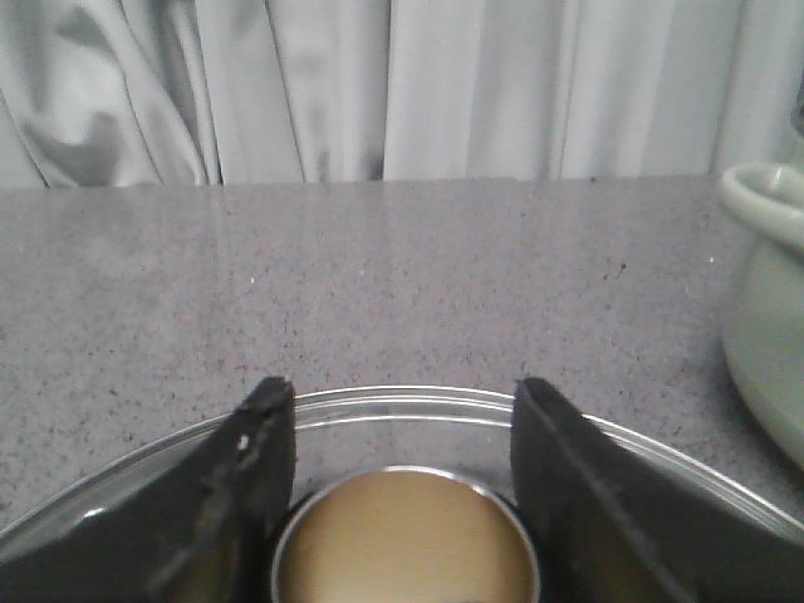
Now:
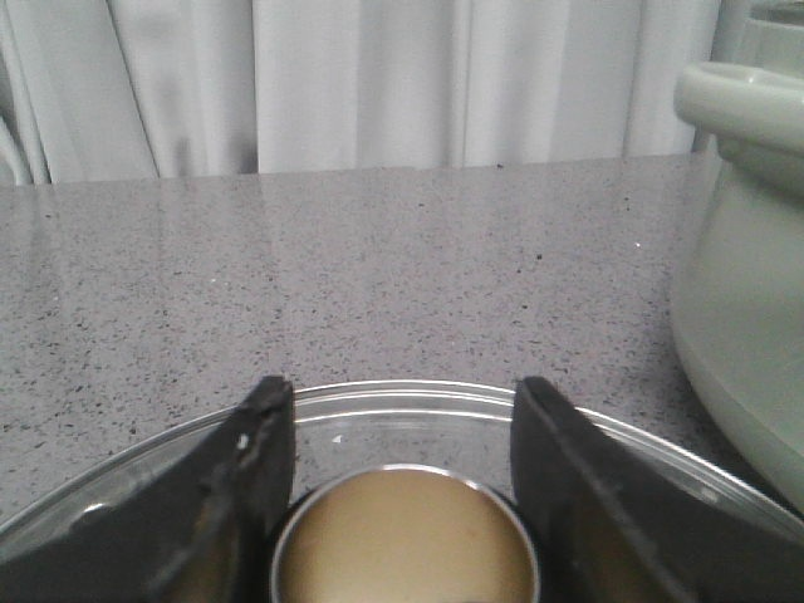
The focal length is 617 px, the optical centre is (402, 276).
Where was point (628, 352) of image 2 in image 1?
[690, 347]
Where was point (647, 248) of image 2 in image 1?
[719, 262]
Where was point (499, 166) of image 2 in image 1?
[593, 179]
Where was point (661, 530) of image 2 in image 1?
on the gripper
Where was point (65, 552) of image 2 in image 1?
on the gripper
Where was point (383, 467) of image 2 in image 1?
moved
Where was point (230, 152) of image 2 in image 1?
[362, 161]
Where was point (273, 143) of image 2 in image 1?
[397, 155]
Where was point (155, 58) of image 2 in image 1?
[308, 84]
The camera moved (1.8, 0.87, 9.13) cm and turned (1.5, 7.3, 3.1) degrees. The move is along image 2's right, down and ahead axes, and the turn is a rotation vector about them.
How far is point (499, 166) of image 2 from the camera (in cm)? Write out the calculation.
In image 1: (593, 179)
Lens distortion: small
Corrected for the turn = (593, 179) rotated by (-1.5, -7.3, -3.1) degrees = (504, 190)
Disparity in y = 190 − 166 = 24 px
Pixels from centre = 190 − 276 = -86 px
Depth = (focal length × move down − pixels from centre × move ahead) ÷ disparity = (617 × 0.87 − (-86) × 9.13) ÷ 24 = (536.79 − (-785.18)) ÷ 24 = 1321.97 ÷ 24 = 55.1 cm
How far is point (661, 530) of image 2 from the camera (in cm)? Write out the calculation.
In image 1: it moves with the camera, so can't triangulate
Depth by eye ≈ 7.5 cm
